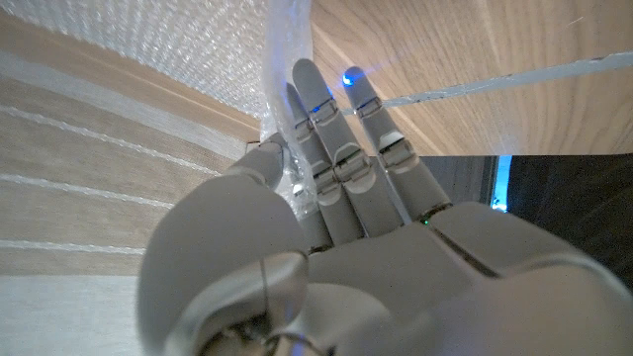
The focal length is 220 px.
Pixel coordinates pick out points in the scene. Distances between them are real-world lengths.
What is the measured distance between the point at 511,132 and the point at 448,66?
167 mm

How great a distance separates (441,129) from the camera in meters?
0.318

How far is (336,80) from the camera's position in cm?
24.9

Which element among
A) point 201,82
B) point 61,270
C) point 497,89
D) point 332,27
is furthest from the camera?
point 61,270

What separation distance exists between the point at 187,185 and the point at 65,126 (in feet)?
0.798

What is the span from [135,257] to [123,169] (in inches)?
7.56

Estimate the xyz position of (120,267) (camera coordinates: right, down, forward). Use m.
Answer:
(-0.439, 0.176, 0.504)

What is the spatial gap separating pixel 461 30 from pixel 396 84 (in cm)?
8.0

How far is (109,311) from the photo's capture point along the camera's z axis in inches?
19.50

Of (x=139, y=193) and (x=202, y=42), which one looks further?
(x=139, y=193)

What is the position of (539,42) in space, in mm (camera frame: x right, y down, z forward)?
(159, -91, 154)

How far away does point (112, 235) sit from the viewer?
0.491 metres

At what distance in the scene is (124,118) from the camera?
49.5cm

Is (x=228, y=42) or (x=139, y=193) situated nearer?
(x=228, y=42)

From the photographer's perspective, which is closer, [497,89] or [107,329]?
[497,89]

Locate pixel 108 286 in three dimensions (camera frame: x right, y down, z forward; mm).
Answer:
(-454, 210, 491)

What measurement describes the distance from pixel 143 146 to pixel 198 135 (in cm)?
12.5

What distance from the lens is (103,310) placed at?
1.603ft

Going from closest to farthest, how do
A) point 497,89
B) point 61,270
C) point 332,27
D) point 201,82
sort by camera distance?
point 332,27, point 497,89, point 201,82, point 61,270

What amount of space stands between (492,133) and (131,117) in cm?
69.3

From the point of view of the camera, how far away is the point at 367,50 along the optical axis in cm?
19.7

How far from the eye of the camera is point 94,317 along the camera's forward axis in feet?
1.576

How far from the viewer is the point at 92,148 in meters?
0.463
